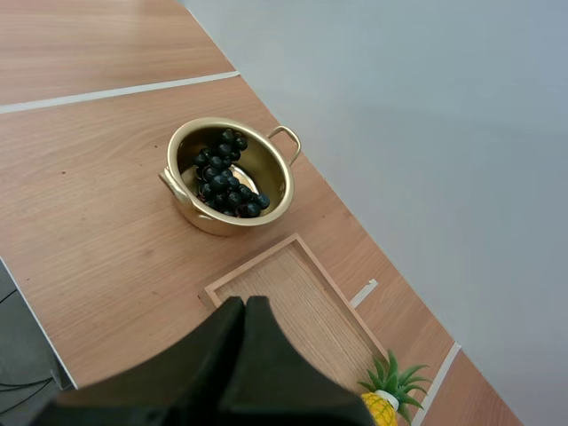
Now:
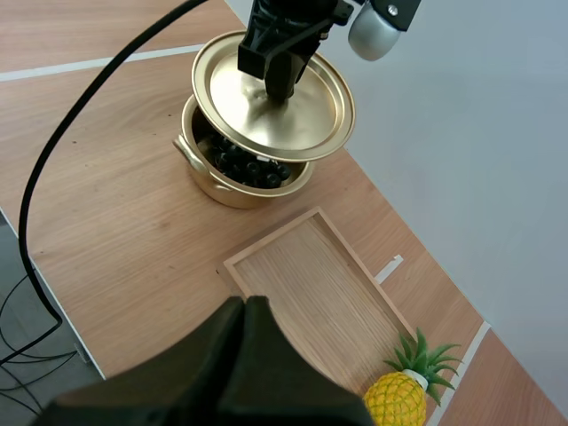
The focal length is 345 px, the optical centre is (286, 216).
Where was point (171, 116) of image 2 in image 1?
[157, 147]
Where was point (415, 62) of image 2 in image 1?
[385, 102]
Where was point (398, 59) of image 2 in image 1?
[369, 98]
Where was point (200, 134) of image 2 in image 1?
[184, 165]
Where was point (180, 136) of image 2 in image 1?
[165, 169]
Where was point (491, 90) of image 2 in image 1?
[452, 130]
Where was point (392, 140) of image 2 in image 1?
[366, 171]
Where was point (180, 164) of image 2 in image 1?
[165, 194]
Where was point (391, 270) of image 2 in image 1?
[366, 294]
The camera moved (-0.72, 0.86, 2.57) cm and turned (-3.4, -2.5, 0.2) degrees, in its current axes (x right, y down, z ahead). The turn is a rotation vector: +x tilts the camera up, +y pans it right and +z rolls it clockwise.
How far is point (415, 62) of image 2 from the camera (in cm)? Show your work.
Match in image 1: (385, 102)
Lens distortion: small
Without the rotation = (385, 102) rotated by (3.4, 2.5, -0.2) degrees = (403, 77)
Shift in y = 77 - 62 = 15 px
Pixels from centre = 77 - 216 = -139 px
Depth = (focal length * move down - pixels from centre * move ahead) / shift = (345 * 0.86 - (-139) * 2.57) / 15 = (296.7 - (-357.23)) / 15 = 653.93 / 15 = 43.6 cm
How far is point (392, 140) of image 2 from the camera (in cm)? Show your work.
Match in image 1: (366, 171)
Lens distortion: small
Without the rotation = (366, 171) rotated by (3.4, 2.5, -0.2) degrees = (383, 149)
Shift in x = 383 - 392 = -9 px, too small to triangulate
Depth ≈ 50.9 cm
